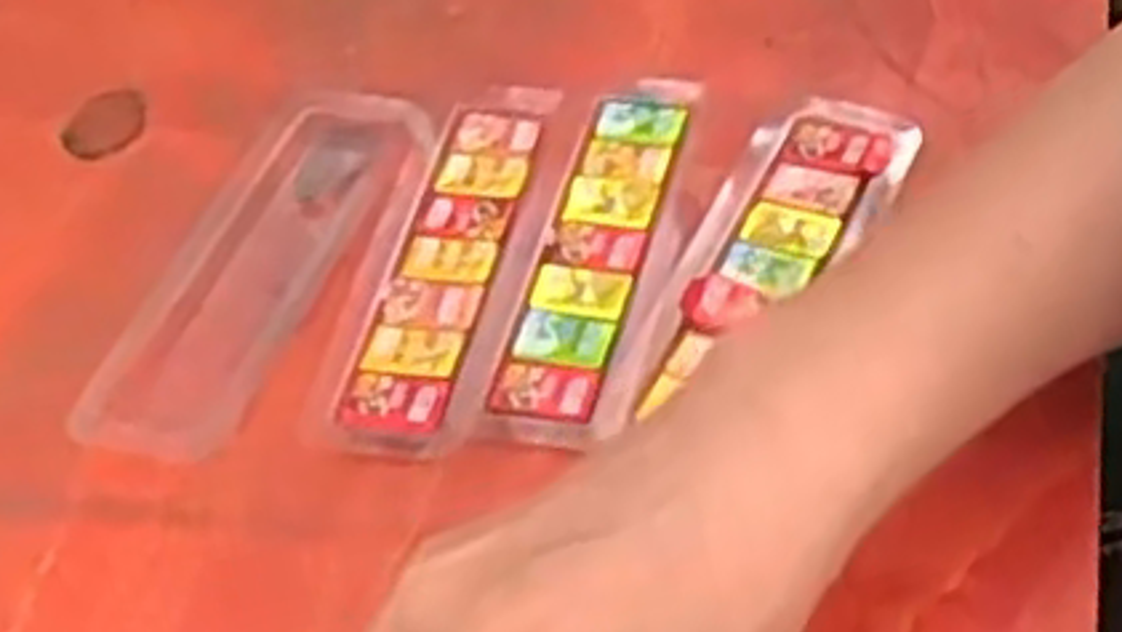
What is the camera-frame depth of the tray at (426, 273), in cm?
43.0
